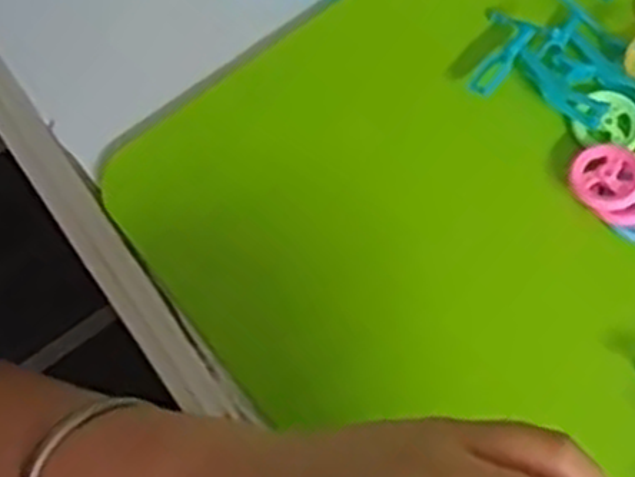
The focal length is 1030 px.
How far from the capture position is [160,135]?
1.373 feet

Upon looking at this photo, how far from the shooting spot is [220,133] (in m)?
0.416

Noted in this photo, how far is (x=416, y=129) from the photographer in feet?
1.391

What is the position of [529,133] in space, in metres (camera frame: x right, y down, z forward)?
(0.088, -0.043, 0.425)

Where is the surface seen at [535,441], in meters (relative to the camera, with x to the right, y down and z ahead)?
(0.062, 0.057, 0.299)

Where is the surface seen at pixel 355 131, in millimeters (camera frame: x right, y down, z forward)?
(15, -44, 420)

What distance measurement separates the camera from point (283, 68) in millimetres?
428

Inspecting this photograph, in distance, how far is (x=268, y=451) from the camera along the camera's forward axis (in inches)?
12.90

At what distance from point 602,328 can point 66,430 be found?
8.06 inches

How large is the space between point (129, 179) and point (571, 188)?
0.178 metres

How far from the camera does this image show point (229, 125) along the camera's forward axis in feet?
1.369

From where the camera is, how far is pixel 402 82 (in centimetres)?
42.9

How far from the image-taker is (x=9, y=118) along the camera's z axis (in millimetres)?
394

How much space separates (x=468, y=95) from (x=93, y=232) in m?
0.161

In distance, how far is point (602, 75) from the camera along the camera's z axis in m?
0.430
